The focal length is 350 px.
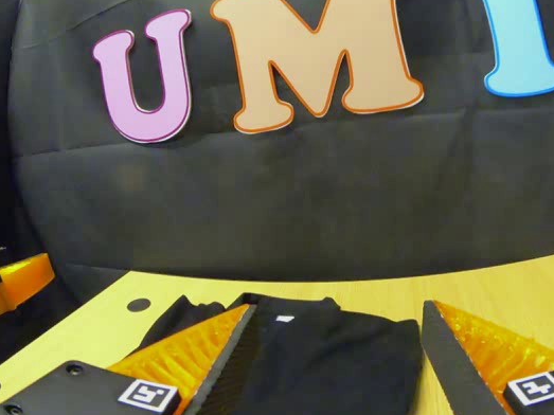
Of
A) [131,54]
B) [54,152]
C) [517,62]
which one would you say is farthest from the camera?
[54,152]

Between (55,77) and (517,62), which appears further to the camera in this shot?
(55,77)

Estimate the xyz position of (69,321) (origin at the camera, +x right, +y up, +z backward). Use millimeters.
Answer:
(-403, -250, -543)

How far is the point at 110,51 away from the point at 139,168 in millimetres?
317

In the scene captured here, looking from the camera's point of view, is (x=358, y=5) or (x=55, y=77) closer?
(x=358, y=5)

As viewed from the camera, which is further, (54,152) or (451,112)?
(54,152)

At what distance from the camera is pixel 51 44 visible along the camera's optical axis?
705mm

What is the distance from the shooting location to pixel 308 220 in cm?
63.4

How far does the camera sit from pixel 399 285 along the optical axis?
54.7 cm

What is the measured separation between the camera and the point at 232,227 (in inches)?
27.04

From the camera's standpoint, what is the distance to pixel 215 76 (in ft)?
1.98

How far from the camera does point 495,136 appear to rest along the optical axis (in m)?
0.49

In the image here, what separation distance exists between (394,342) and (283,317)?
169mm

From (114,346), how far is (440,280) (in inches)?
21.63

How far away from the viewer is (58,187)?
801 mm

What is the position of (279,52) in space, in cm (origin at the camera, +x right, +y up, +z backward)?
(-0.3, 30.2, -54.9)

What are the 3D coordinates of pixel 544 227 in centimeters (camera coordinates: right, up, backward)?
(48.4, -5.1, -50.2)

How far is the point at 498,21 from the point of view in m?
0.43

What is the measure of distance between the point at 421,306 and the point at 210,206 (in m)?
0.44

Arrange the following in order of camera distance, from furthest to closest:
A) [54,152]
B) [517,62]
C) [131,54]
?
[54,152]
[131,54]
[517,62]

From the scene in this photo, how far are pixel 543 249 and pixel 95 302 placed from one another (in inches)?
34.77

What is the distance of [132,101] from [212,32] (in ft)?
0.79

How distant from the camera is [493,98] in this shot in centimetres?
47.5
